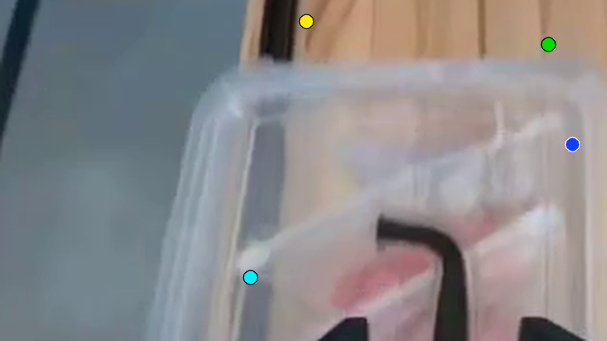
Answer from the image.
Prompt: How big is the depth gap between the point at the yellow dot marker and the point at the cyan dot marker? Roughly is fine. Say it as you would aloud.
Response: twenty-three centimetres

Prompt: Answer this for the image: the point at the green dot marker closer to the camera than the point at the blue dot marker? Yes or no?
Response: no

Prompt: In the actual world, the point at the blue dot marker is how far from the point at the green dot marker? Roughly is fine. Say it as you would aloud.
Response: twenty-two centimetres

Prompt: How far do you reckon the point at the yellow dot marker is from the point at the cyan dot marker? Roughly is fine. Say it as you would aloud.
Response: twenty-nine centimetres

